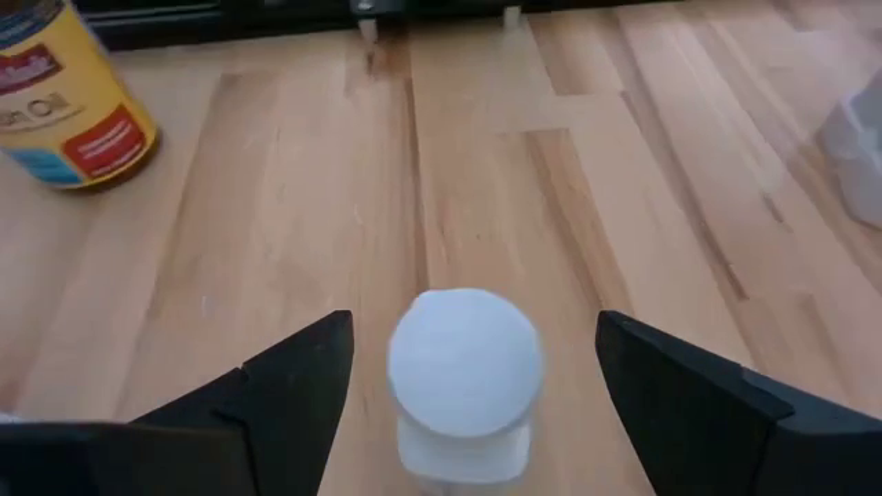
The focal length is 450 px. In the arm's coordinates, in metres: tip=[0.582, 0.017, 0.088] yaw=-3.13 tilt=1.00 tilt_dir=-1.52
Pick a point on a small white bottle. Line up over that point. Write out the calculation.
Small white bottle: at (465, 374)
Where the gripper would land: (479, 334)
Offset right in the image ≈ -0.004 m
Offset up in the image ≈ -0.010 m
Image right, in the arm's axes = (cos(yaw), sin(yaw)) = (cos(-3.13), sin(-3.13)) = (-1.000, -0.012)
Image up, in the arm's axes = (-sin(yaw), cos(yaw)) = (0.012, -1.000)
Move = offset right × image right + offset up × image up = -0.004 × (-1.000, -0.012) + (-0.010) × (0.012, -1.000) = (0.004, 0.010) m
Goal = tip + move = (0.582, 0.017) + (0.004, 0.010) = (0.586, 0.027) m
Distance to move = √(0.004² + 0.010²) = 0.011 m
Lined up to begin with (within 0.02 m)? 0.011 < 0.02, so yes
